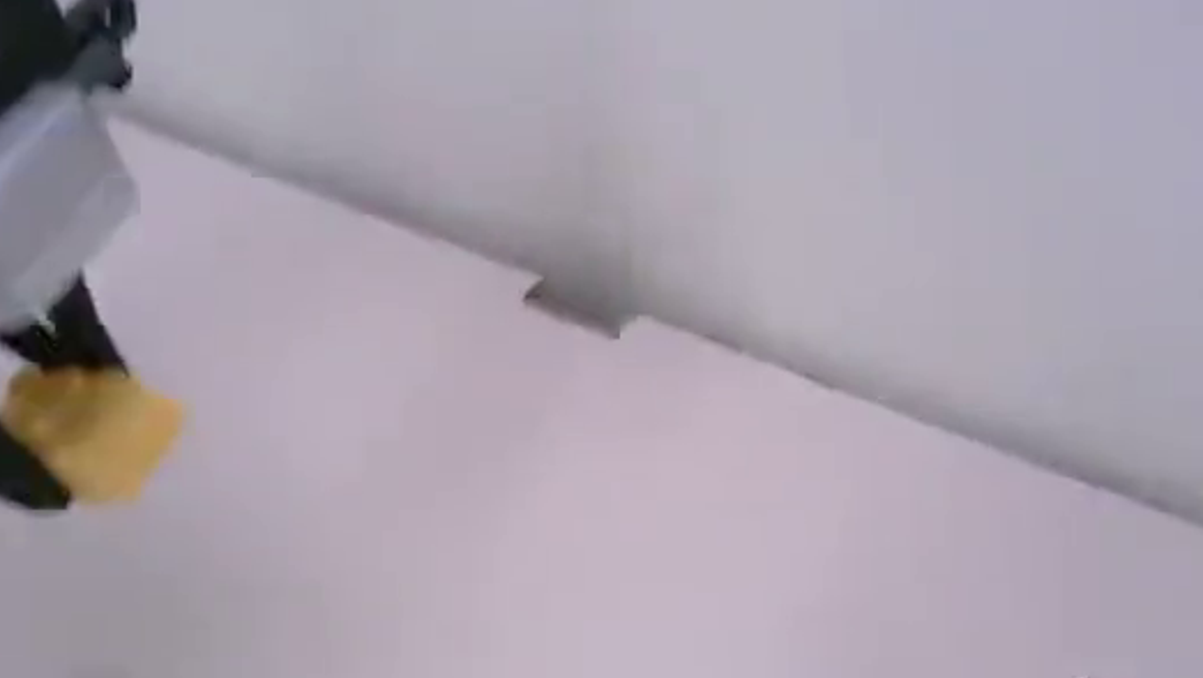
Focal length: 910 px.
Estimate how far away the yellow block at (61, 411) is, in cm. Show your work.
True size ~ 4.7 cm
Edge pixels: (11, 382), (154, 467)
Size in pixels = sqrt((154 - 11)**2 + (467 - 382)**2) = 166 px
Depth = focal length * true size / size in pixels = 910 * 4.7 / 166 = 25.8 cm
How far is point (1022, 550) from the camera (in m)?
0.464
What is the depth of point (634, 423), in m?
0.497
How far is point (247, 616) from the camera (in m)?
0.382
